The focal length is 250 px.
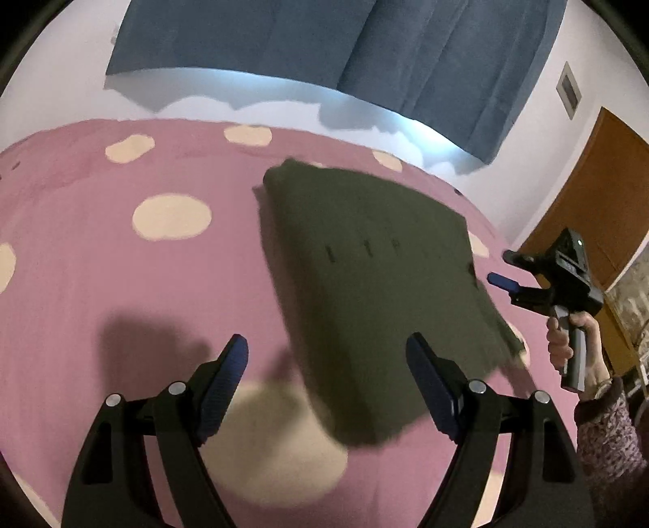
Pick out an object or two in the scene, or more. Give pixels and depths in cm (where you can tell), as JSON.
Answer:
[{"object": "pink bed", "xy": [121, 264], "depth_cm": 18.3}, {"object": "wooden door", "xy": [587, 195]}]

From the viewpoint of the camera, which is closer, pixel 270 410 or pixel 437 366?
pixel 437 366

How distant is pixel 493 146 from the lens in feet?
2.598

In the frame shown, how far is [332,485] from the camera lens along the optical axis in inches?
4.96

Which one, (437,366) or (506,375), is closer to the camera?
(437,366)

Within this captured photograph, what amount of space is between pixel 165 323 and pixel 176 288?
1.47 inches

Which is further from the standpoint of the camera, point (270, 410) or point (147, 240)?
point (147, 240)

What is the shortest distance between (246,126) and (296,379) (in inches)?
20.54

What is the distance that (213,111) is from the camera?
57.6 centimetres

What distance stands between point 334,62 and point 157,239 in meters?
0.651

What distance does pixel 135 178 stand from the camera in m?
0.266

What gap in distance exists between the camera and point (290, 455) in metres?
0.135

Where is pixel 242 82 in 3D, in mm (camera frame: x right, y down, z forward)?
(-238, -551, 541)

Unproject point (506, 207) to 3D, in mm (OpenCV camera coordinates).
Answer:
(1249, -441, 1331)

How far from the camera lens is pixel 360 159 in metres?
0.555

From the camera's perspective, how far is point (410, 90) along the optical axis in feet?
1.989

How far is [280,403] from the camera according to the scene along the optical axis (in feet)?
0.528

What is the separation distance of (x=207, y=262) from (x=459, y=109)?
36.91 inches
